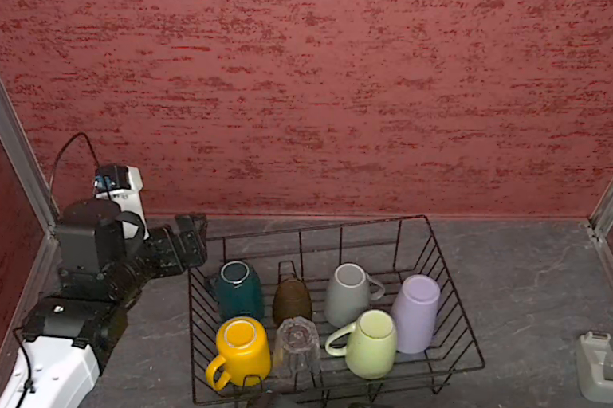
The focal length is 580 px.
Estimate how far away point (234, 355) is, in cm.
89.6
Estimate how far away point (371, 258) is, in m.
1.173
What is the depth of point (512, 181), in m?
1.193
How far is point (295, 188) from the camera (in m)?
1.213
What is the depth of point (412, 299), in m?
0.921
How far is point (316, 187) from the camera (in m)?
1.211
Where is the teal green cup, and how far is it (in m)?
(237, 288), 0.951 m
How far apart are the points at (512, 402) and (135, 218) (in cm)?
70.4
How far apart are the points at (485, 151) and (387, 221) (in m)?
0.255
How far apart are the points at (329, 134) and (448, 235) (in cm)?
34.0
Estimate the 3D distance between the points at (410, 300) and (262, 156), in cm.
43.3
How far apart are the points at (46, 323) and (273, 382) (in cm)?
48.5
